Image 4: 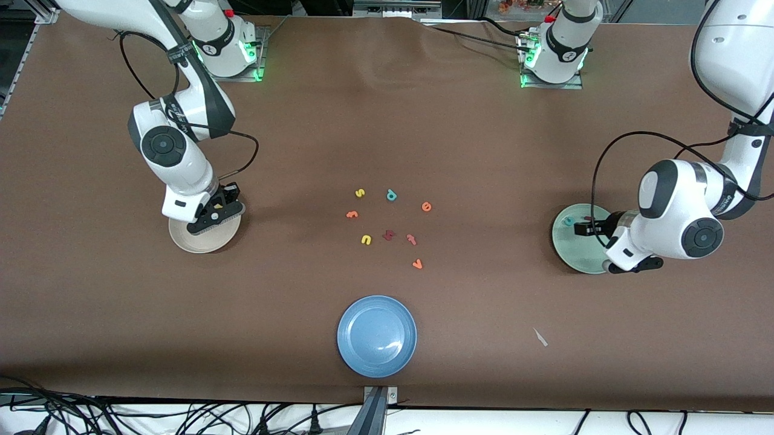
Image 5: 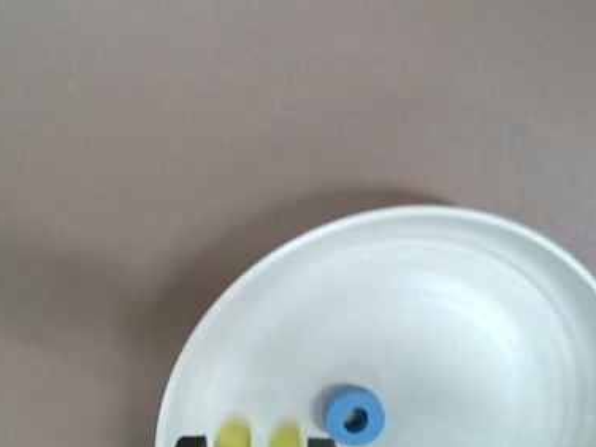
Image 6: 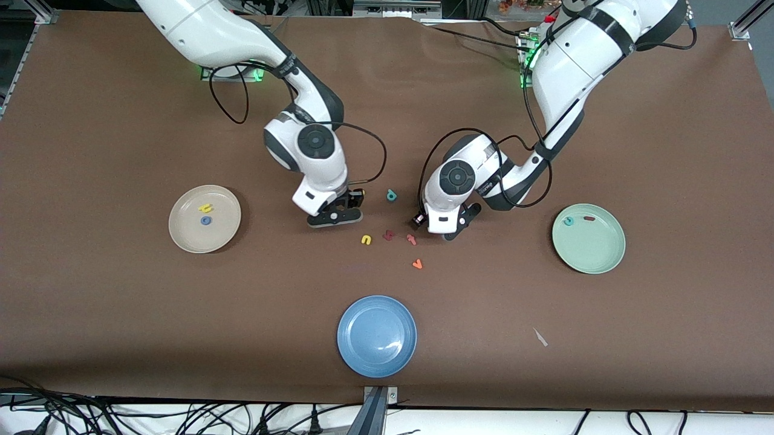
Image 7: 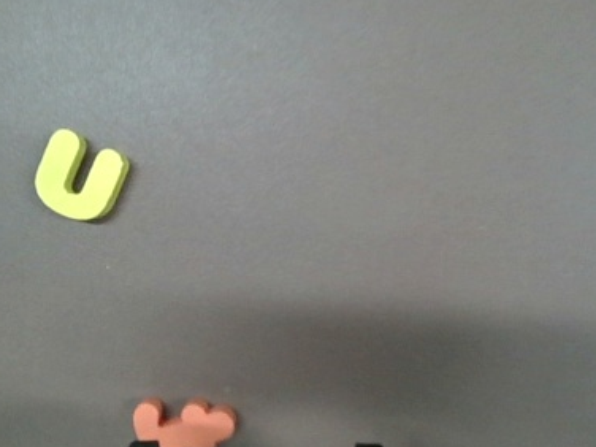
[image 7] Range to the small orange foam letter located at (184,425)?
About 0.190 meters from the camera.
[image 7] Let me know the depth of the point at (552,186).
The camera is 0.198 meters from the point at (552,186).
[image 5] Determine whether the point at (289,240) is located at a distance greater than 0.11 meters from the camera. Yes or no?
yes
